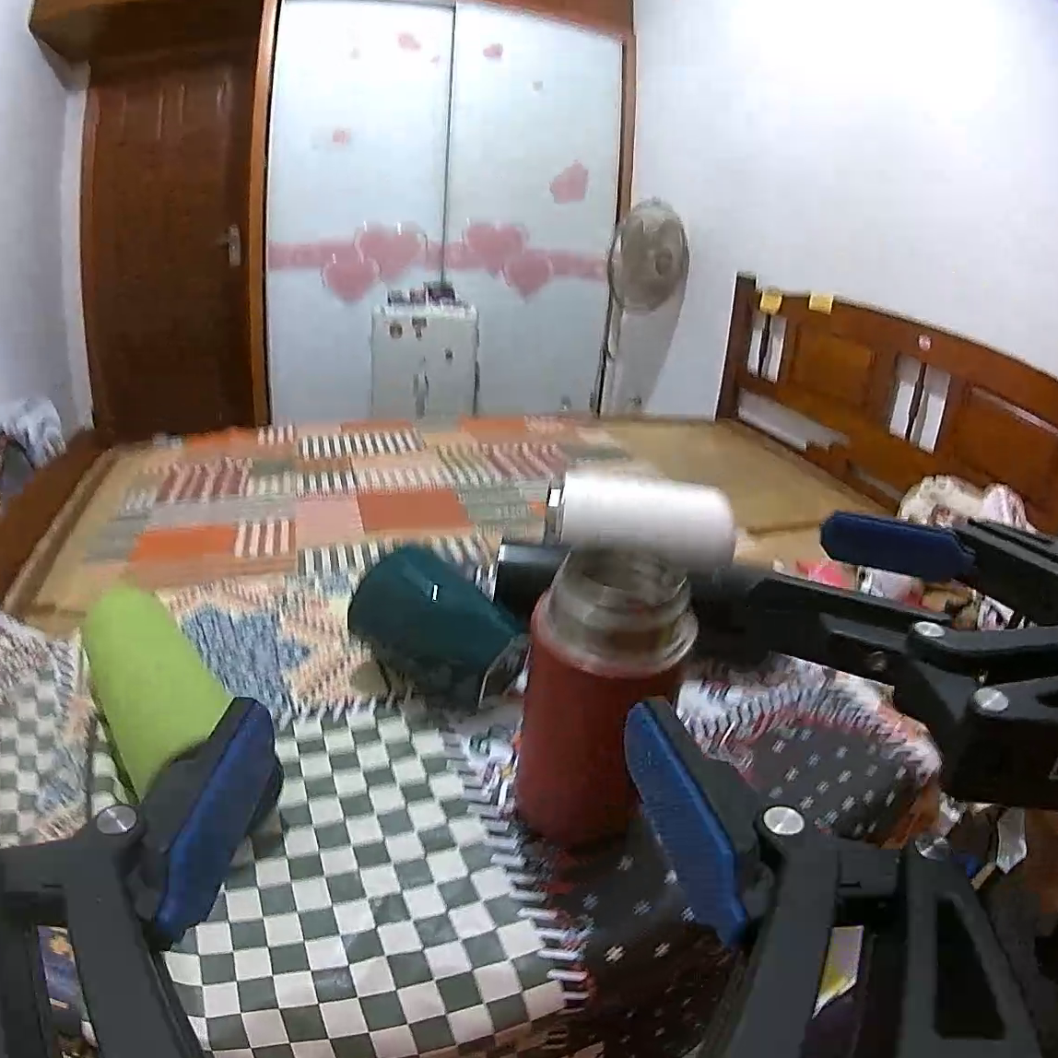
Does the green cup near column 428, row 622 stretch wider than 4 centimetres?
yes
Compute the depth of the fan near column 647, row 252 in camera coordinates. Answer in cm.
It's about 168.9 centimetres away.
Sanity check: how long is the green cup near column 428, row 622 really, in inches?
around 3.9 inches
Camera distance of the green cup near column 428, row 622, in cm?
Roughly 29.5 centimetres from the viewpoint.
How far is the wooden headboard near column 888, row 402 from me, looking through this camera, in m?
About 1.113 metres.
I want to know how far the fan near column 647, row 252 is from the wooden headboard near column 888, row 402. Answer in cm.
Just about 98.8 centimetres.
